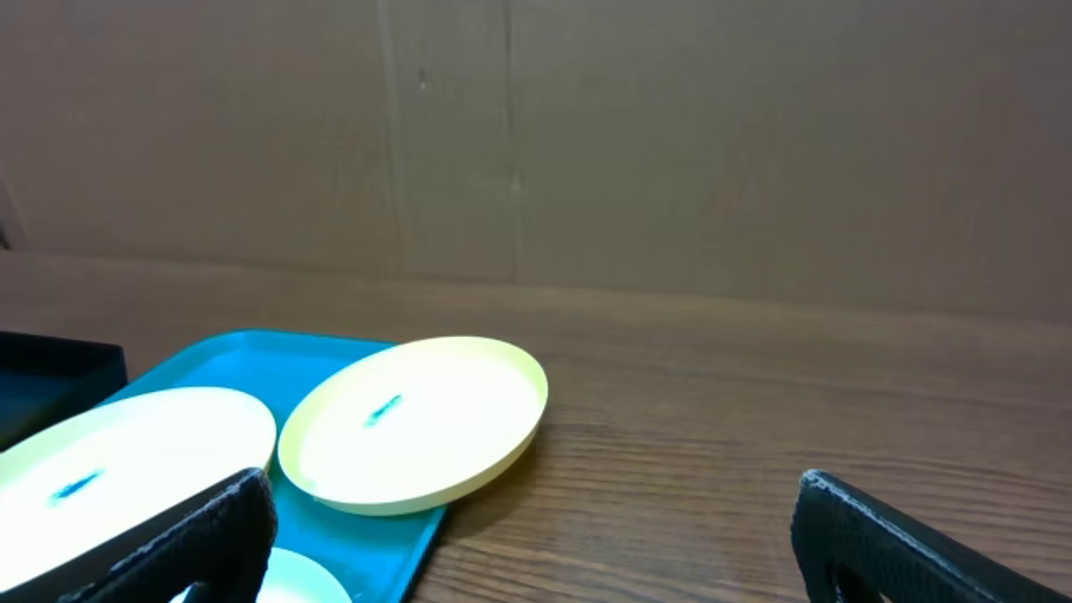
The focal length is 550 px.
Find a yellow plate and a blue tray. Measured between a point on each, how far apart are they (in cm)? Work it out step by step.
Yellow plate: at (414, 426), depth ~ 39.7 cm
Blue tray: at (265, 362), depth ~ 49.6 cm
Difference across the image ~ 16.2 cm
Depth difference = 49.6 - 39.7 = 9.9 cm
Straight-line distance = sqrt(difference across the image**2 + depth difference**2) = sqrt(16.2**2 + 9.9**2) = 19.0 cm
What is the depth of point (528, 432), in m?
0.34
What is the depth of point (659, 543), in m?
0.31
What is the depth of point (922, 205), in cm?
51.9
